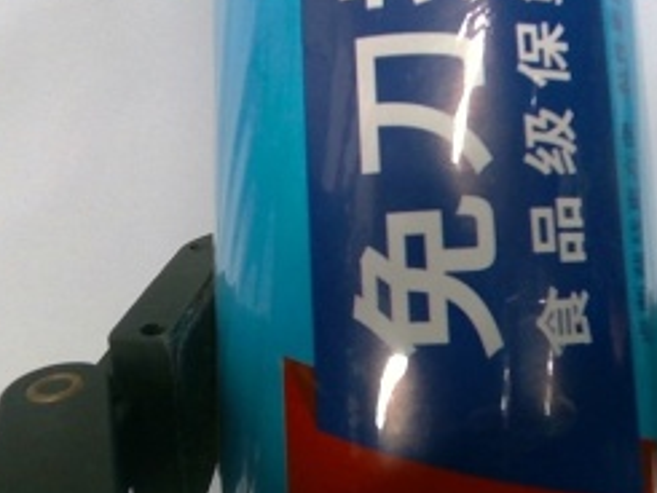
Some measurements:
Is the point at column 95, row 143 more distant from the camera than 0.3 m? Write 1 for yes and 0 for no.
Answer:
0
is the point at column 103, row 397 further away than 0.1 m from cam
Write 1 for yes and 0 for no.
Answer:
0
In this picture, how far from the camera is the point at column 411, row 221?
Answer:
About 0.060 m from the camera.
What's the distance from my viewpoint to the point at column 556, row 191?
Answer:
Roughly 0.060 m.
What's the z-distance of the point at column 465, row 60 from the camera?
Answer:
Roughly 0.060 m from the viewpoint.
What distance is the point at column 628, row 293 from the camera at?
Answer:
Roughly 0.061 m from the viewpoint.
